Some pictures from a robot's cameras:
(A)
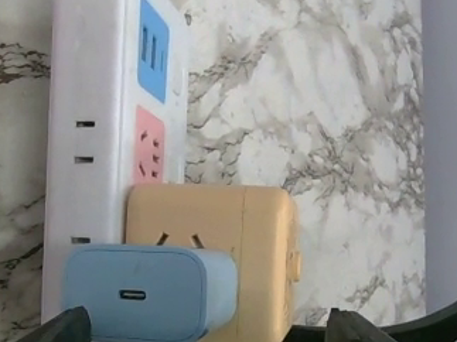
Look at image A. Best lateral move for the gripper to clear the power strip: right.
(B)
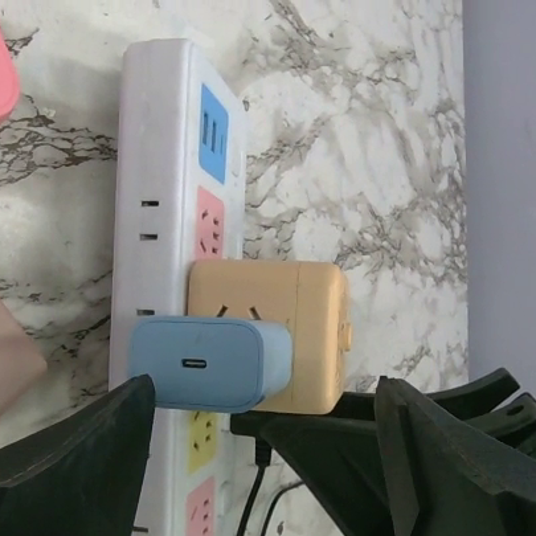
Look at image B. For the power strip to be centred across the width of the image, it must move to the right.
